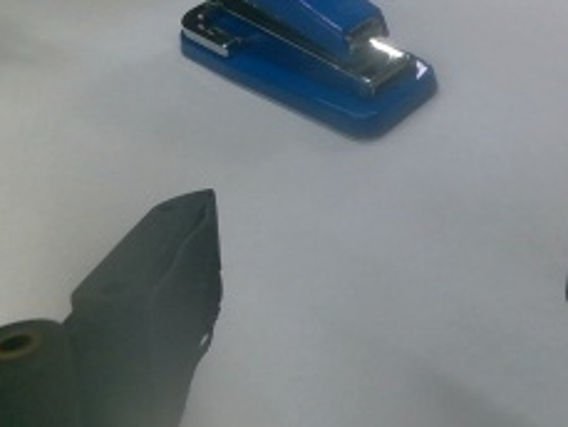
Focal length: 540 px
* **dist the point at (251, 212) to the stapler at (298, 18) (centimeters):** 8.2
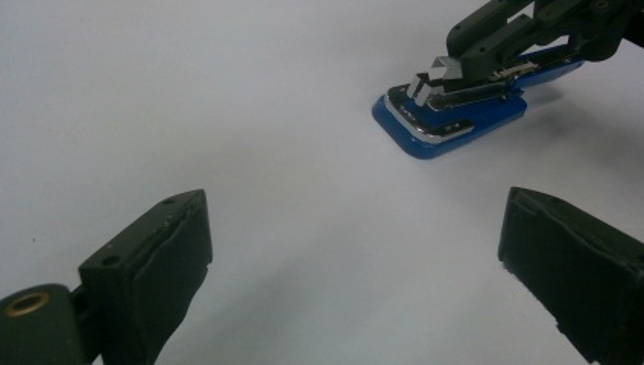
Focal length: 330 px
* **dist the stapler at (447, 114) to the point at (470, 248) (centimeters):** 9.4
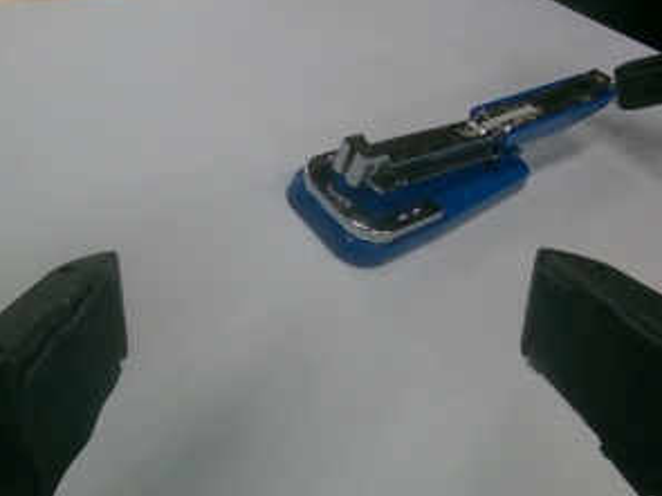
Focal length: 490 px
* **dist the point at (57, 84) to the stapler at (429, 178) (centimeters):** 19.1
